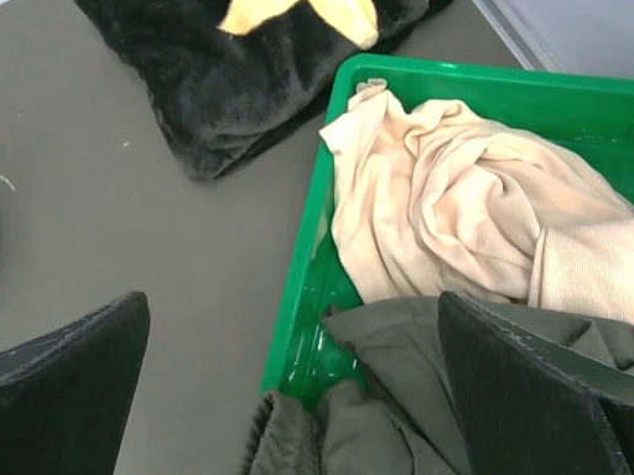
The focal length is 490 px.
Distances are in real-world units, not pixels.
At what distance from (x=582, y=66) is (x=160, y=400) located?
0.419m

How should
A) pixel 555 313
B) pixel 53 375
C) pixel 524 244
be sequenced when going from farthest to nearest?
pixel 524 244 → pixel 555 313 → pixel 53 375

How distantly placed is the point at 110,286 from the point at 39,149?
0.507 ft

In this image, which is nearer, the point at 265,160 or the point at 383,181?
the point at 383,181

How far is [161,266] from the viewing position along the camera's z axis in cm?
37.4

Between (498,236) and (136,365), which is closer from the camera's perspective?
(136,365)

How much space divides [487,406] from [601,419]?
43mm

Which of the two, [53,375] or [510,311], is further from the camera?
[510,311]

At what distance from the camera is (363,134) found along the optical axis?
12.38 inches

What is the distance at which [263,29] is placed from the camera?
330 mm

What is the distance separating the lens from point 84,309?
37.2 cm

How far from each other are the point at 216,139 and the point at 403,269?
0.528 feet

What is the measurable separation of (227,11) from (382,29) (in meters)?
0.110

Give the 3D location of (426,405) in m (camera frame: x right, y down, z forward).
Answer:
(0.065, 0.099, 0.288)

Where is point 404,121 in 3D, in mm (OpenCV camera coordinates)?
(60, -80, 337)

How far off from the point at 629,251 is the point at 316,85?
0.719 ft

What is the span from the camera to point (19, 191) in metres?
0.414

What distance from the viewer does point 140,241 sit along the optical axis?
0.383 meters

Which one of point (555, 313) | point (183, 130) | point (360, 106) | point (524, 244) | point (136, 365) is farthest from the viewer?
point (183, 130)

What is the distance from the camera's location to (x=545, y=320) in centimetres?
23.3

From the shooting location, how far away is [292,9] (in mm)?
328

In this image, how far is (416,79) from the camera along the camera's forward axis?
0.328 metres

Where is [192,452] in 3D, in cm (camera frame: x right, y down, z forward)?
(-8.6, 14.8, 33.0)
